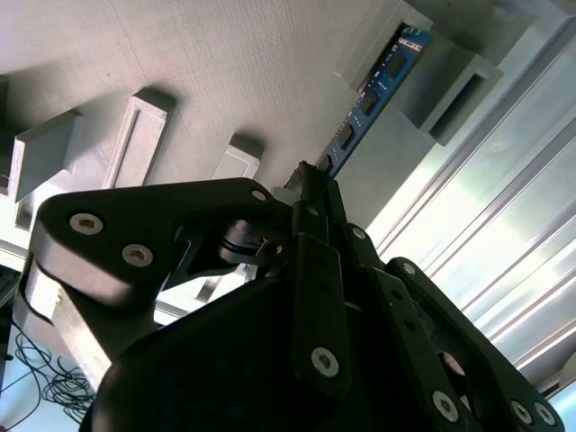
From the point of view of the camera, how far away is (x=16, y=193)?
15.2cm

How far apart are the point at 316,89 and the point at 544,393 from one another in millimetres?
301

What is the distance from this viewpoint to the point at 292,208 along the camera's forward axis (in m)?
0.126

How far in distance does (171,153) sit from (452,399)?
0.522 feet

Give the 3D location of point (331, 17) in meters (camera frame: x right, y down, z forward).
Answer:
(0.019, -0.082, 0.148)

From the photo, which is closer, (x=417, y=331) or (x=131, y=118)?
(x=417, y=331)

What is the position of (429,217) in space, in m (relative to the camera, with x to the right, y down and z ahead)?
(0.083, 0.002, 0.206)

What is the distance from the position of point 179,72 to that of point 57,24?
0.177ft

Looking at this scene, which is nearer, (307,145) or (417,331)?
(417,331)

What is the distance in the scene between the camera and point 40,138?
149mm

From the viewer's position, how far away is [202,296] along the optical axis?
245 millimetres

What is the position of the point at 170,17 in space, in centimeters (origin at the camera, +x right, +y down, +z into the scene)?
(-4.9, -8.2, 14.9)

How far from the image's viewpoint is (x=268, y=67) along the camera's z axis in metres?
0.158

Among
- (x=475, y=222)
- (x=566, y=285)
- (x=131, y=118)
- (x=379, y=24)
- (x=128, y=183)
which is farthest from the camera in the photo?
(x=566, y=285)

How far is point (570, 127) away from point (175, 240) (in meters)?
0.198

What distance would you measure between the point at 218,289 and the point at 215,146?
106 mm

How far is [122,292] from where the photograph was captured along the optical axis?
68mm

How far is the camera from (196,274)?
0.110m

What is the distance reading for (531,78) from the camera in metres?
0.165

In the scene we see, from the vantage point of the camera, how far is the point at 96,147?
181 mm

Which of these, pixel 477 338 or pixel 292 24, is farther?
pixel 292 24

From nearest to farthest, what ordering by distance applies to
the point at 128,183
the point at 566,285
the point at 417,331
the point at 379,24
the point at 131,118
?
the point at 417,331 < the point at 379,24 < the point at 131,118 < the point at 128,183 < the point at 566,285

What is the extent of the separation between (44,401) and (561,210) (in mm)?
1986
